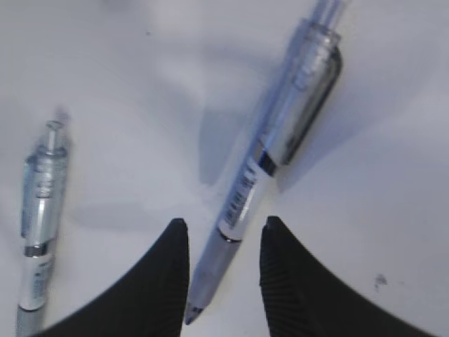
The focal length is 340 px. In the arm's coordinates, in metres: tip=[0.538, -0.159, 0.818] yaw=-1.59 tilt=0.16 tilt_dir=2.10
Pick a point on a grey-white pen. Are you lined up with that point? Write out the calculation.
Grey-white pen: at (242, 203)
Going straight down, the gripper lands at: (226, 204)
Error right in the picture ~ 0.006 m
Error up in the picture ~ 0.002 m
Picture right, in the arm's axes = (cos(yaw), sin(yaw)) = (cos(-1.59), sin(-1.59)) = (-0.019, -1.000)
Picture up, in the arm's axes = (-sin(yaw), cos(yaw)) = (1.000, -0.019)
Move = error right * picture right + error up * picture up = 0.006 * (-0.019, -1.000) + 0.002 * (1.000, -0.019) = (0.002, -0.006) m
Target = tip + move = (0.538, -0.159) + (0.002, -0.006) = (0.540, -0.165) m
Distance to move = sqrt(0.002**2 + (-0.006)**2) = 0.006 m
Lined up (within 0.02 m)? 0.006 < 0.02, so yes
